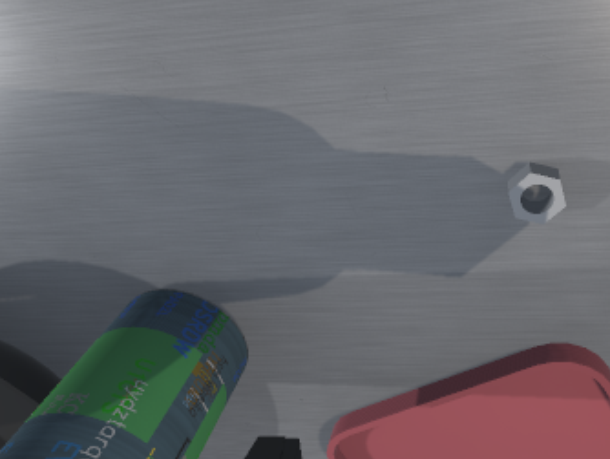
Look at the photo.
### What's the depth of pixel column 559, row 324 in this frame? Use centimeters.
20.2 centimetres.

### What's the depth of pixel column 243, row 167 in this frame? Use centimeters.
20.7 centimetres.

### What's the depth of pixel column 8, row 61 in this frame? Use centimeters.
21.2 centimetres.

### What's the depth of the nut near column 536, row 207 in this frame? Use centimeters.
17.8 centimetres.

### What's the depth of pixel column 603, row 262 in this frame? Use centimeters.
18.4 centimetres.

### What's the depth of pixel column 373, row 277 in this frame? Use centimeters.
21.5 centimetres.

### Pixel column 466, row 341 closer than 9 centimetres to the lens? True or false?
False.

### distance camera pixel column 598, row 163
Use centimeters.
16.9 centimetres.

